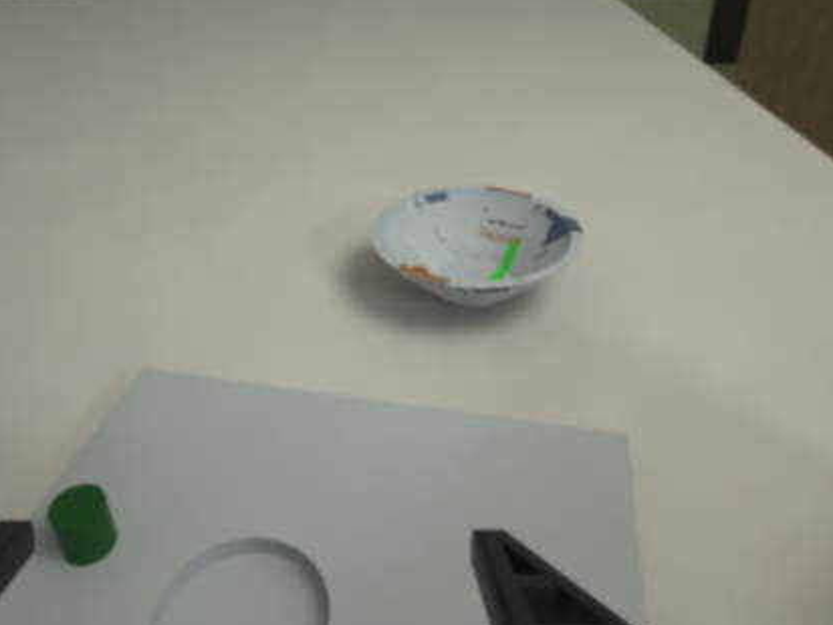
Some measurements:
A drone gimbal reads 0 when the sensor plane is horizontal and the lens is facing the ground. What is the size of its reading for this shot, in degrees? 55
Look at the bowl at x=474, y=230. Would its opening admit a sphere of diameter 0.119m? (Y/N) N.
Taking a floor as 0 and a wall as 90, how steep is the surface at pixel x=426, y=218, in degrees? 46
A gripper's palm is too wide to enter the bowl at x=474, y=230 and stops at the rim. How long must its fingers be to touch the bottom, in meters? 0.023
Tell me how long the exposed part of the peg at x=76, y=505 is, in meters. 0.014
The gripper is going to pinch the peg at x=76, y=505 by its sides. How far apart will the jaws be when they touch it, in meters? 0.014
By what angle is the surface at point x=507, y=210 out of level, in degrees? 47
